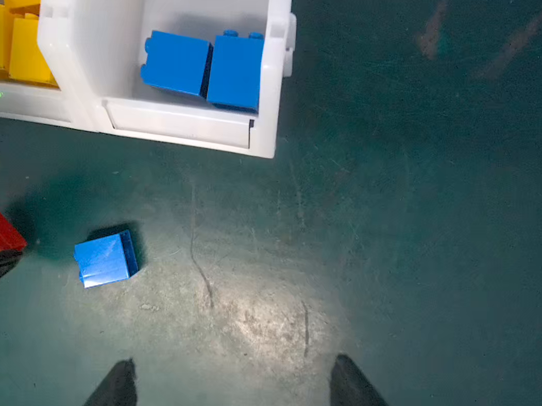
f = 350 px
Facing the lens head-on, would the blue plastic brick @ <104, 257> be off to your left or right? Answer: right
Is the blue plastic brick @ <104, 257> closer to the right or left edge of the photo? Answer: left
